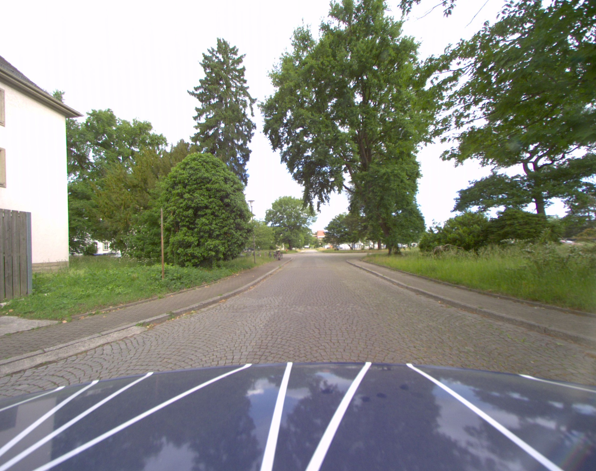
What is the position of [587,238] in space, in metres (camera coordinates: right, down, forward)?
(9.68, 0.12, 8.15)

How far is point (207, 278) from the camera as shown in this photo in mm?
10054

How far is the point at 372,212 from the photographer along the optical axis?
72.7 feet

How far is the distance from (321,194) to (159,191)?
22592 millimetres

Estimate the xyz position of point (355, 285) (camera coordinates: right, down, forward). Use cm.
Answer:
(245, 215, 1003)

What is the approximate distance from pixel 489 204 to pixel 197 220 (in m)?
20.5

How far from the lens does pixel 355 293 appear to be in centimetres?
814

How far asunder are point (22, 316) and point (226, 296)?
4861mm

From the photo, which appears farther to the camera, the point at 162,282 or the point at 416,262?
the point at 416,262

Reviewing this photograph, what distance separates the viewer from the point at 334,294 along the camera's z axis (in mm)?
7932

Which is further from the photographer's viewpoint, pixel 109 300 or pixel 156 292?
pixel 156 292

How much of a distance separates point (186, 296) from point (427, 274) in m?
10.0

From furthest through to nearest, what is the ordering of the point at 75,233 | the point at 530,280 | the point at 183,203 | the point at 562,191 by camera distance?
the point at 75,233, the point at 562,191, the point at 183,203, the point at 530,280

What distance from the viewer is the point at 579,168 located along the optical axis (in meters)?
16.3

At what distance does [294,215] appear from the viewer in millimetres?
74867

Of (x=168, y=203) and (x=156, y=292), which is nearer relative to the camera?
(x=156, y=292)

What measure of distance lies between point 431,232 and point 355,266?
7803 millimetres

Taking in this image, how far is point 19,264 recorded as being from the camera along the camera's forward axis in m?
6.11

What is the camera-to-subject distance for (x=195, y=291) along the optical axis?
8625mm

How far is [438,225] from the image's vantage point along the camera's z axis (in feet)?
59.2

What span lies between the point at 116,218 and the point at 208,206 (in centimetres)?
1181

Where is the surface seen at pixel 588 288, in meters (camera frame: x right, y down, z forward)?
(6.80, 1.26, 5.65)

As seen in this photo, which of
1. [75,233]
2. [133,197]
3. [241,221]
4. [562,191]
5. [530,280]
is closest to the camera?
[530,280]
